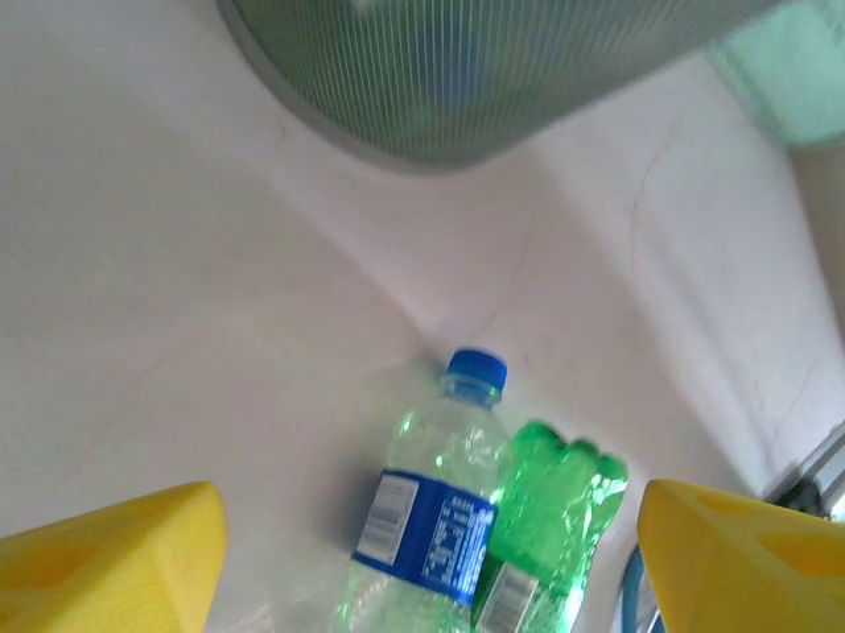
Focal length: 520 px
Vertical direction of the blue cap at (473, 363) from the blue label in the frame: up
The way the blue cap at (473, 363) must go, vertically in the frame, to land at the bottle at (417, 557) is down.
